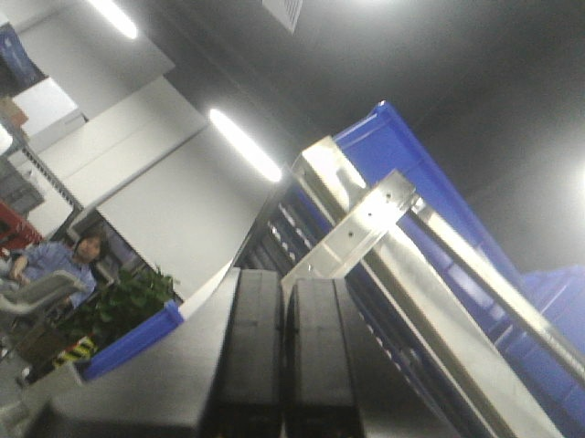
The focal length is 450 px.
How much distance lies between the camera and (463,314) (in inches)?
23.41

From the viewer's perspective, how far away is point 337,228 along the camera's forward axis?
611mm

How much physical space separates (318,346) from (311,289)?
0.020 metres

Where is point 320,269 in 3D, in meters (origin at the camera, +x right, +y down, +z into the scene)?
(0.052, 0.092, 0.585)

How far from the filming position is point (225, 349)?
83mm

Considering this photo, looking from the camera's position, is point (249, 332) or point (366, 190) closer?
point (249, 332)

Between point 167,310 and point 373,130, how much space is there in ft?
1.686

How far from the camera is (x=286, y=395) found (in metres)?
0.077

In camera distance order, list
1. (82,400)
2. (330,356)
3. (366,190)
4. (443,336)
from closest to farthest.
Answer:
(82,400) → (330,356) → (443,336) → (366,190)

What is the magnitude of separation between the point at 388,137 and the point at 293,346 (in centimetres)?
70.3

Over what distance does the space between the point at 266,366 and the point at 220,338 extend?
1.0cm

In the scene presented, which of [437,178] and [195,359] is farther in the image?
[437,178]

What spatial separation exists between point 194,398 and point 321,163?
1.996 feet

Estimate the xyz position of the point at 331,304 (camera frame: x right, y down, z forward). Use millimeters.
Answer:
(11, 23, 99)

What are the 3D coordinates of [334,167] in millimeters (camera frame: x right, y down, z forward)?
(80, -46, 666)

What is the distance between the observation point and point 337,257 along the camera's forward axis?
0.588m

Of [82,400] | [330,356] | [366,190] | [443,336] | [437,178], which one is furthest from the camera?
[437,178]

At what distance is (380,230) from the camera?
0.606 metres

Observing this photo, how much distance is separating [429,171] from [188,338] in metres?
0.711

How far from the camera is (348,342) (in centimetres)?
8.8

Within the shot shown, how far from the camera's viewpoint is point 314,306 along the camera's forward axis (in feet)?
0.322

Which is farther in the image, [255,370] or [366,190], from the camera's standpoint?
[366,190]

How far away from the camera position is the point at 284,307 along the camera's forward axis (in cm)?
10.2
